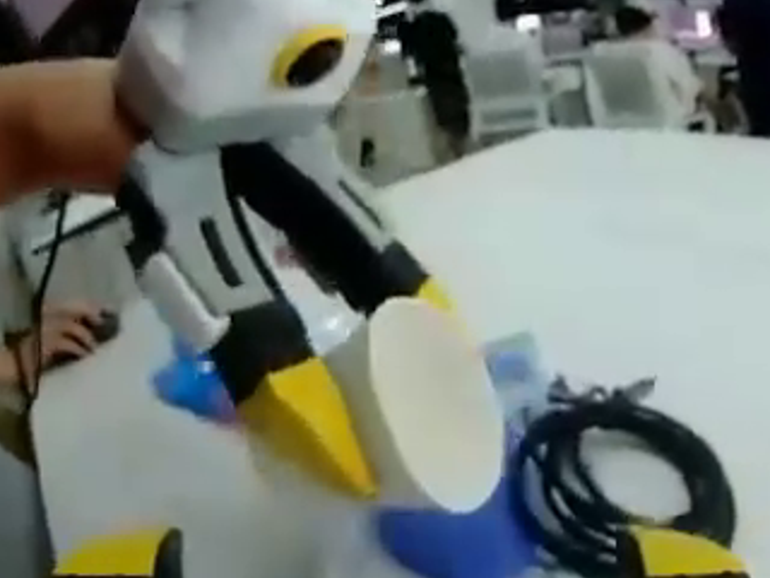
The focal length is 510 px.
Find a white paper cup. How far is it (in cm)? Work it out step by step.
Position in the image: (415, 381)
Edges: (385, 307), (461, 511)
Span in the image = √((461 − 385)² + (511 − 307)²) = 218 px
Real span ≈ 7.0 cm
Distance from the camera = focal length × real span ÷ span in the image = 510 × 7.0 ÷ 218 = 16.4 cm
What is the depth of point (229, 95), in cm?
13.5
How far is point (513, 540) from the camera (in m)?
0.200
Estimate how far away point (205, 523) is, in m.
0.257
